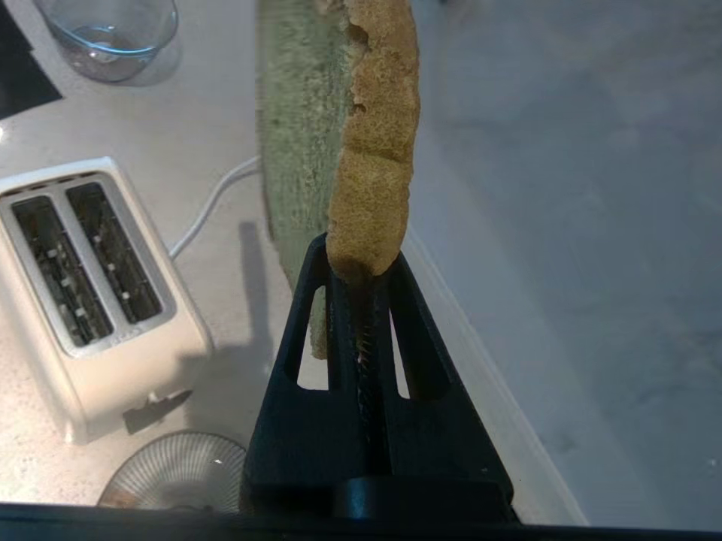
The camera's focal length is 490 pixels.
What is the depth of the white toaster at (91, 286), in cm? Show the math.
True size ≈ 21.6 cm
Opposite edges: (41, 169), (145, 409)
Apparent size = √((145 − 41)² + (409 − 169)²) = 262 px
Distance from the camera = focal length × true size ÷ apparent size = 490 × 21.6 ÷ 262 = 40.4 cm
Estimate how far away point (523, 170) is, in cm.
57.4
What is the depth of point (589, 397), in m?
0.608
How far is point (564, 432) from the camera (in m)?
0.652
